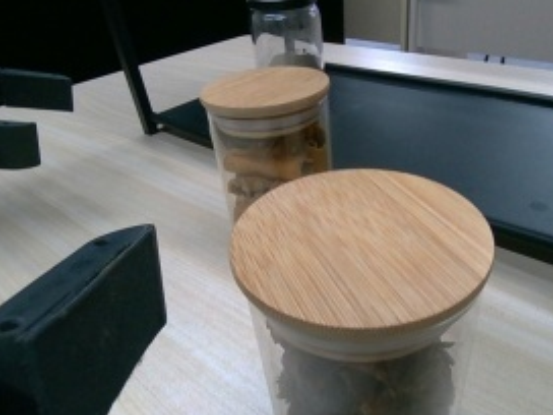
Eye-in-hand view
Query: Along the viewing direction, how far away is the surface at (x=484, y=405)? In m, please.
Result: I'd estimate 0.159 m.
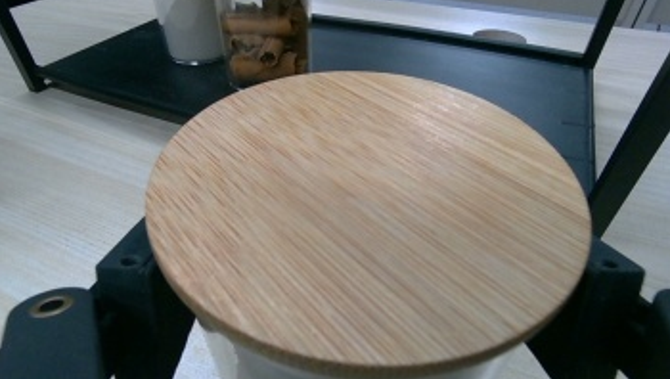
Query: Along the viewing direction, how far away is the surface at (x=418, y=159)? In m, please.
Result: I'd estimate 0.081 m.
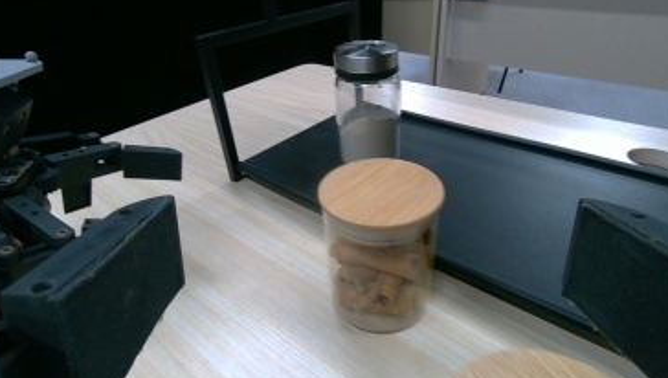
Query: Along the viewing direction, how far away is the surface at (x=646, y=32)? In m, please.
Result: I'd estimate 1.449 m.
